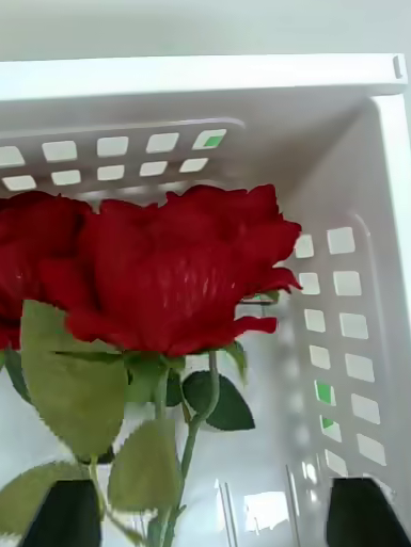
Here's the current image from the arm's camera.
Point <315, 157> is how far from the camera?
Roughly 9.6in.
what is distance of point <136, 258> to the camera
Roughly 6.5in.
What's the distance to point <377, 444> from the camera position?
Roughly 9.7in.
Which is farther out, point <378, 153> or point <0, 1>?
Point <0, 1>.
